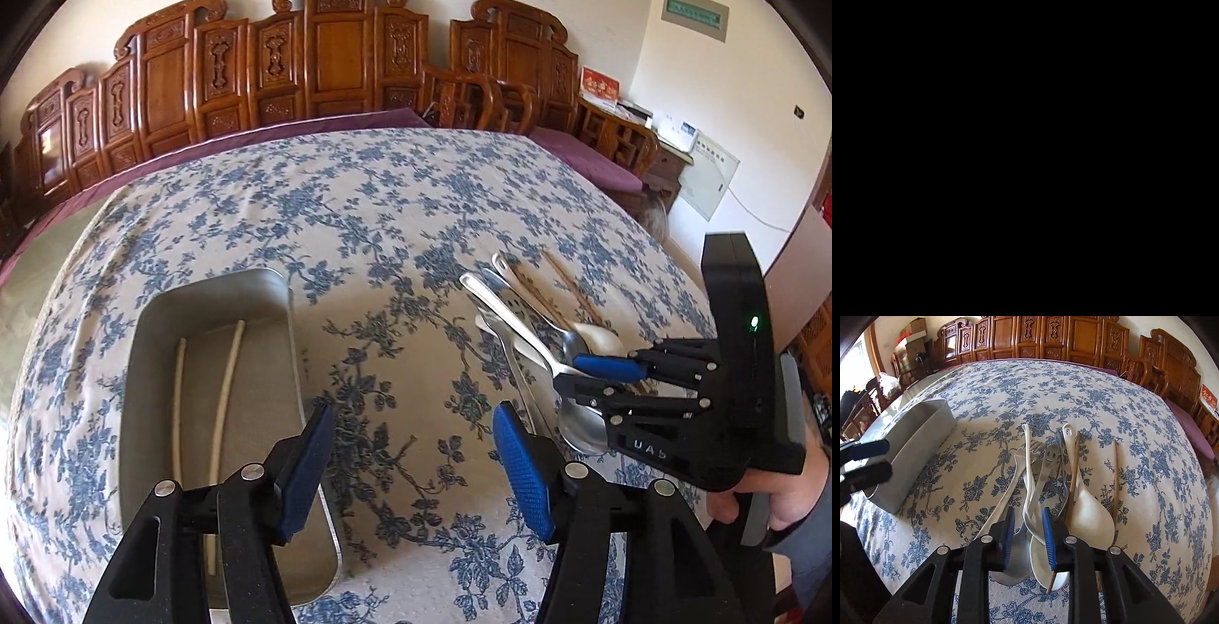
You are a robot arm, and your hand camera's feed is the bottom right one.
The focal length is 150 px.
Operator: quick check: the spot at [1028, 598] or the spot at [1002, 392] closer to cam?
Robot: The spot at [1028, 598]
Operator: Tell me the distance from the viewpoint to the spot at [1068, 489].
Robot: About 158 mm
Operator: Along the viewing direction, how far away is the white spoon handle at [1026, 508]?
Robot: About 135 mm
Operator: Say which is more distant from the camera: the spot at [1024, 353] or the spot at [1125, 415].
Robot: The spot at [1024, 353]
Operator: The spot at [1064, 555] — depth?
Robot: About 69 mm
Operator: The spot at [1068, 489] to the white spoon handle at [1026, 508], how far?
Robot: About 54 mm
